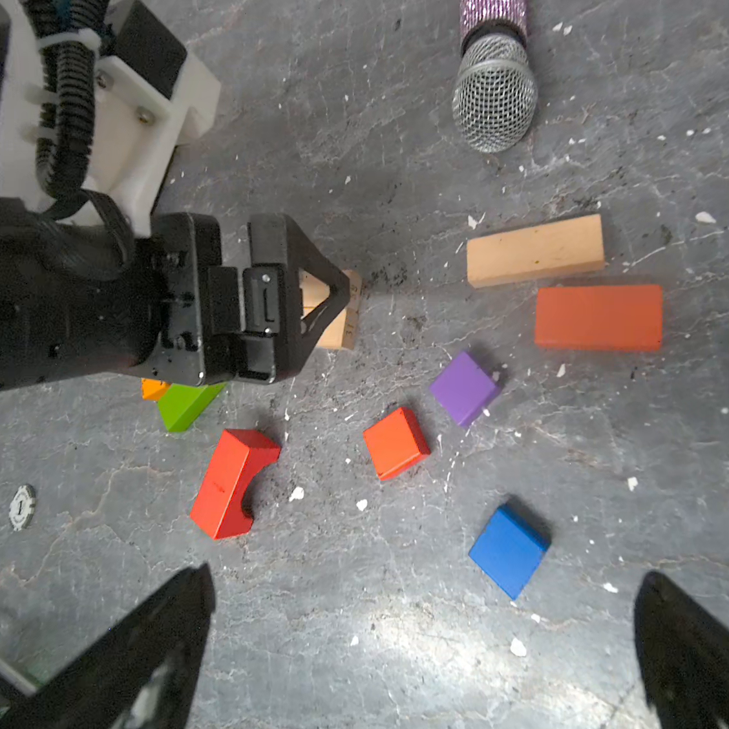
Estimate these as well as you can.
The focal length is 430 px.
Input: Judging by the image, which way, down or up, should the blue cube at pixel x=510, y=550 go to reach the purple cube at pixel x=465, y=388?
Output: up
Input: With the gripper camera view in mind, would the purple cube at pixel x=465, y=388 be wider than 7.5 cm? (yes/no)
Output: no
